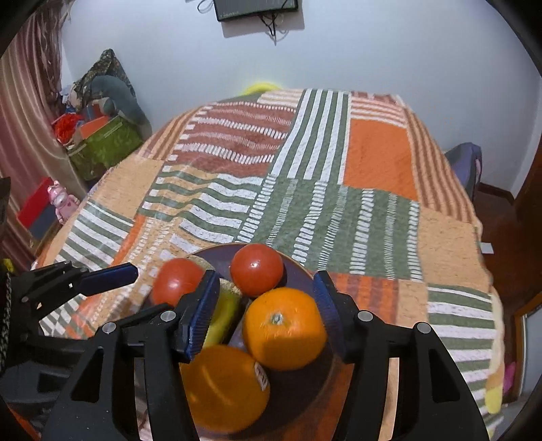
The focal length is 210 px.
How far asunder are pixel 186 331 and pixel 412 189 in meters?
0.309

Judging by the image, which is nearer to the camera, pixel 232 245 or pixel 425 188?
pixel 232 245

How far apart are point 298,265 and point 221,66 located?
3.886 feet

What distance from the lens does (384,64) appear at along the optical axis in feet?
2.247

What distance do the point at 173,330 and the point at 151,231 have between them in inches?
9.75

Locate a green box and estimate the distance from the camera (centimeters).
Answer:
(105, 146), 100.7 centimeters

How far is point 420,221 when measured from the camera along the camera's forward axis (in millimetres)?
220

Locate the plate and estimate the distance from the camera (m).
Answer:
[305, 390], 0.119 m

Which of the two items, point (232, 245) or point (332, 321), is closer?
point (332, 321)

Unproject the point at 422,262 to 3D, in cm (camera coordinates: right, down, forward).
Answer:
(18.4, 4.3, 19.2)

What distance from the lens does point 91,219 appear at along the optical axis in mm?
278

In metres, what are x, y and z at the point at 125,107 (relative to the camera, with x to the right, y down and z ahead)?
(-0.944, -0.800, 1.019)

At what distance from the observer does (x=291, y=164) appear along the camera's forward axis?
0.301 meters

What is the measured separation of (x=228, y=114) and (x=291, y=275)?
332 millimetres

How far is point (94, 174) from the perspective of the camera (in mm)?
1071

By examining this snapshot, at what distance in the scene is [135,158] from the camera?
34.1cm

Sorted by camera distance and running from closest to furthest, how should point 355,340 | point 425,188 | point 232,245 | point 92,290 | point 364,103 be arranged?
point 355,340 < point 92,290 < point 232,245 < point 425,188 < point 364,103

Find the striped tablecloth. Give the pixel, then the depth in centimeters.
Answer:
(305, 204), 26.0 centimeters

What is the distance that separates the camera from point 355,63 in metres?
0.738

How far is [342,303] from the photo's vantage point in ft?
0.274
